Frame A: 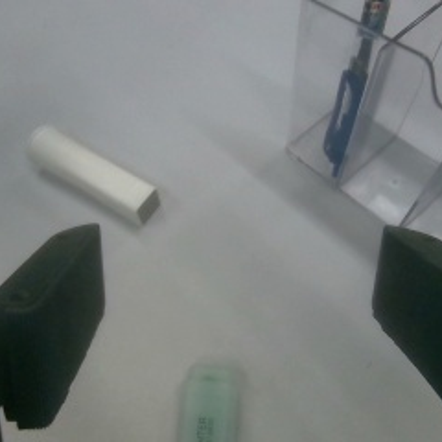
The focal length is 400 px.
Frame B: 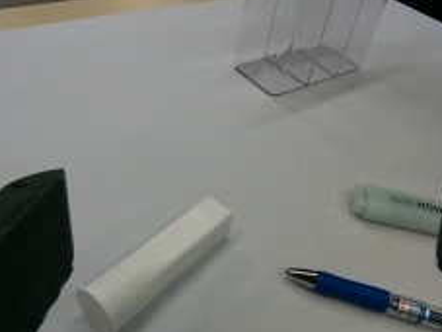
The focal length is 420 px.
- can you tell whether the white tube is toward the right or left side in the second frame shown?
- left
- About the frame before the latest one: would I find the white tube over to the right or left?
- left
